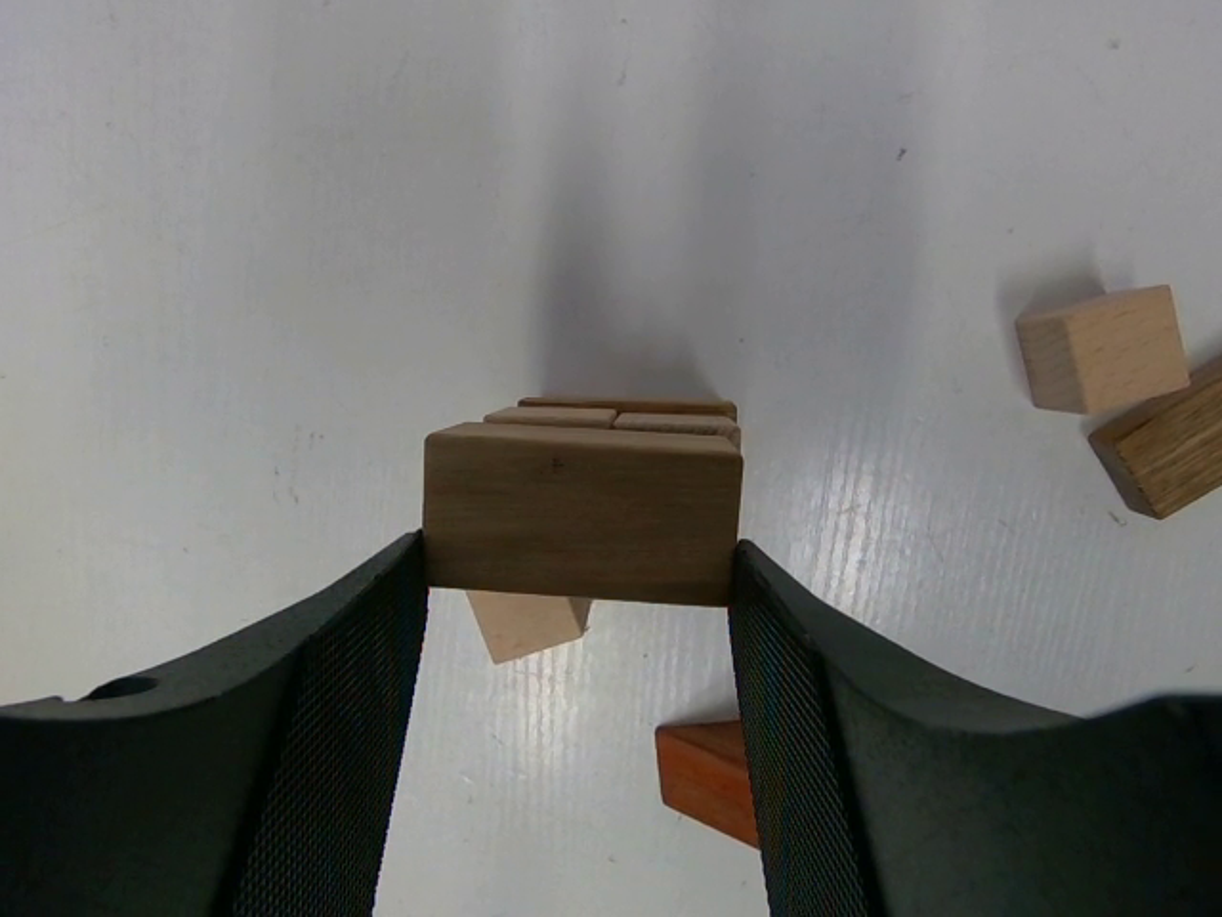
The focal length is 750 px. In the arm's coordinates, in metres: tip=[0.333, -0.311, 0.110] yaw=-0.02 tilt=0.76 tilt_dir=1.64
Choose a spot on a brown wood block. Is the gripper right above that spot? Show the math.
Brown wood block: at (541, 511)
Going straight down, the gripper lands at: (578, 552)
Error right in the picture: about -0.006 m
Error up in the picture: about 0.010 m
Picture right, in the arm's axes = (cos(yaw), sin(yaw)) = (cos(-0.02), sin(-0.02)) = (1.000, -0.020)
Picture up, in the arm's axes = (-sin(yaw), cos(yaw)) = (0.020, 1.000)
Move = error right * picture right + error up * picture up = -0.006 * (1.000, -0.020) + 0.010 * (0.020, 1.000) = (-0.006, 0.010) m
New position = tip + move = (0.333, -0.311) + (-0.006, 0.010) = (0.327, -0.301) m
Distance to move = sqrt((-0.006)^2 + 0.010^2) = 0.012 m
Lined up (within 0.02 m)? 0.012 < 0.02, so yes
